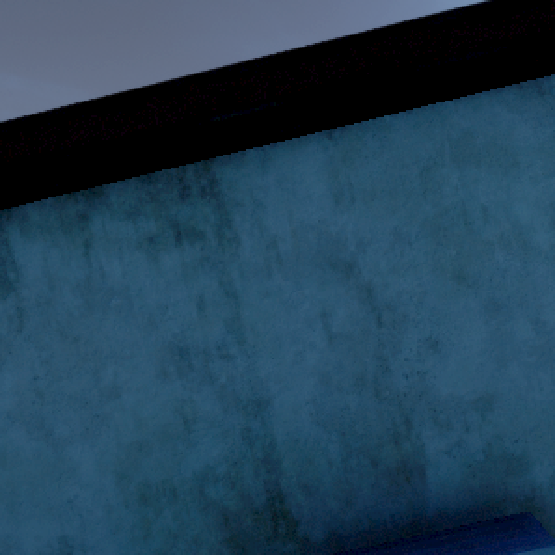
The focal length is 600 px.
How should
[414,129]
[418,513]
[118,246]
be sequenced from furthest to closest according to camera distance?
[118,246]
[414,129]
[418,513]

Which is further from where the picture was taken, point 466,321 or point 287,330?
point 287,330

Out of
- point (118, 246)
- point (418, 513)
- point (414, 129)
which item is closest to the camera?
point (418, 513)

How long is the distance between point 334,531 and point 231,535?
0.37 m

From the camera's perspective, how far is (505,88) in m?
2.11

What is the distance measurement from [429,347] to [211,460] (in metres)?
0.88

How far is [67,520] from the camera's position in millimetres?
2207

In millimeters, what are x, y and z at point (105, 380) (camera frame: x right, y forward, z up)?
(-603, 2256, -387)

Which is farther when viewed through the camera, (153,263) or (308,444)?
(153,263)

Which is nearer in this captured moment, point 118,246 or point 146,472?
point 146,472

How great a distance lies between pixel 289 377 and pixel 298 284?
33cm

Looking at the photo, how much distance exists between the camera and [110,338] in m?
2.27

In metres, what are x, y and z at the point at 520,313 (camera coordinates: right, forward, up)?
(0.85, 1.98, -0.13)

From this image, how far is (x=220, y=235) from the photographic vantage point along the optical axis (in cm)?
225

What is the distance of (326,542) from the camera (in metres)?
2.00

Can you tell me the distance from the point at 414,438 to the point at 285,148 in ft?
3.71

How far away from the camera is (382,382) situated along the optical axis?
6.71ft

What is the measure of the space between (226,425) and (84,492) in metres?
0.57

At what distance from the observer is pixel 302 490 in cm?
205

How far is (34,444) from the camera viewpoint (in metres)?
2.27

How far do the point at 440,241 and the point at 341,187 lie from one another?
1.31 ft

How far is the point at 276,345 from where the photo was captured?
214 centimetres

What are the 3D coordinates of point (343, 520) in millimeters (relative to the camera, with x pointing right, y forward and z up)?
(232, 1999, -860)
